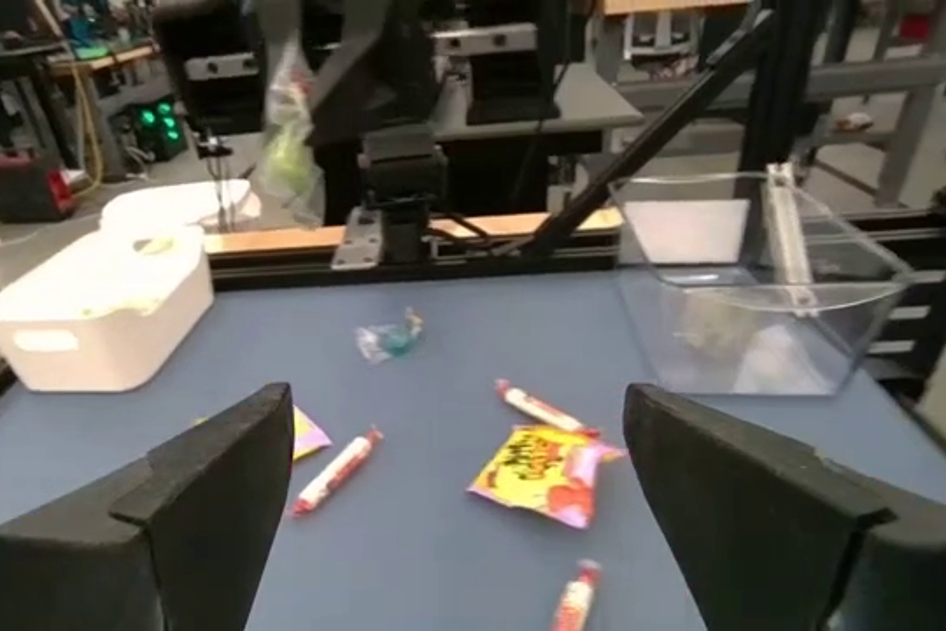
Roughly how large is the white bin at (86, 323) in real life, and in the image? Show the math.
Real size ≈ 20.4 cm
Edges: (16, 374), (203, 249)
Size in pixels = √((203 - 16)² + (374 - 249)²) = 225 px
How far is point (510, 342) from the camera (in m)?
0.506
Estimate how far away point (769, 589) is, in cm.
7.0
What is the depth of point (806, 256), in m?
0.494
